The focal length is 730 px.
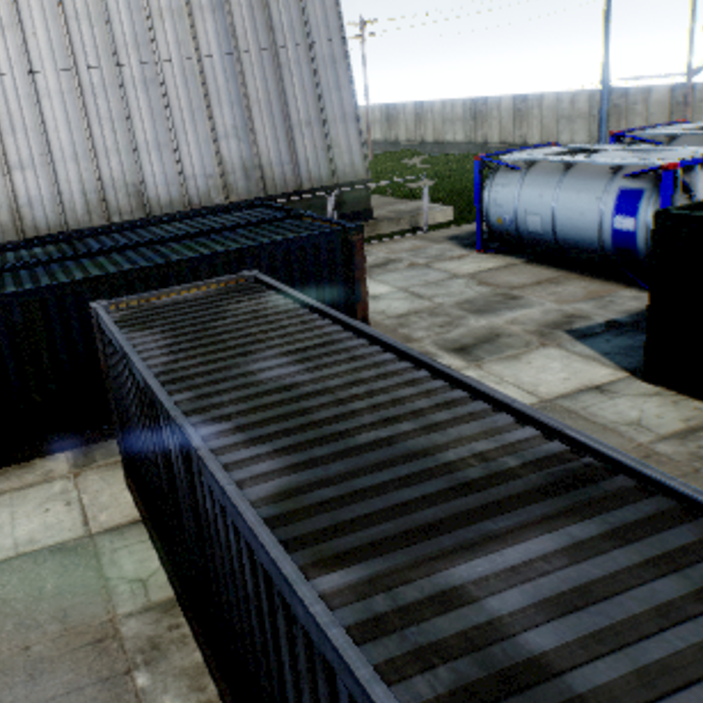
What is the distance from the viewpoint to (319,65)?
89.4 ft

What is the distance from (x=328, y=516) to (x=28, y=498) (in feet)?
26.3

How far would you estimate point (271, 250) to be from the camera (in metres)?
13.4

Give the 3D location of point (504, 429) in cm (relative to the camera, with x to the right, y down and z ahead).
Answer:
(116, 61, 594)

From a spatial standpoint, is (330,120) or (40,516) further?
(330,120)

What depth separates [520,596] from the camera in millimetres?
4042

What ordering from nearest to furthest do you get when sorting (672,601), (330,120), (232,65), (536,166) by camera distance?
(672,601), (536,166), (232,65), (330,120)

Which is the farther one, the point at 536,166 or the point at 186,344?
the point at 536,166

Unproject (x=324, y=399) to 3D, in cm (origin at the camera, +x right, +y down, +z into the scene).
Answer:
(-28, 44, 666)

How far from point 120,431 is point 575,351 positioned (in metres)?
9.22

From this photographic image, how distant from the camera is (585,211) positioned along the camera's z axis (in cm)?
1964

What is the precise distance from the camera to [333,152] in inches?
1090

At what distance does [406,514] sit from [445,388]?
2092 mm

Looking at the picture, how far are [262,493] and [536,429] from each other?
218cm

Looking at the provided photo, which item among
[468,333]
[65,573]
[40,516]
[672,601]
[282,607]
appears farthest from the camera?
[468,333]

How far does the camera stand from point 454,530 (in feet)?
15.3

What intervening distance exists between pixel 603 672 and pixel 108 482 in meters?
9.35

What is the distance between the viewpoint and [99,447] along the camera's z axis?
12565 mm

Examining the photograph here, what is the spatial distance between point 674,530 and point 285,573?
7.46 feet

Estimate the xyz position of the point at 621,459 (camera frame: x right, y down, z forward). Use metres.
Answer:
(1.74, 0.71, 5.14)

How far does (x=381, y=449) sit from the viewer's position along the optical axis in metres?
5.69

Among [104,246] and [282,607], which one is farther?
[104,246]

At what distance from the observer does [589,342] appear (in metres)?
15.8
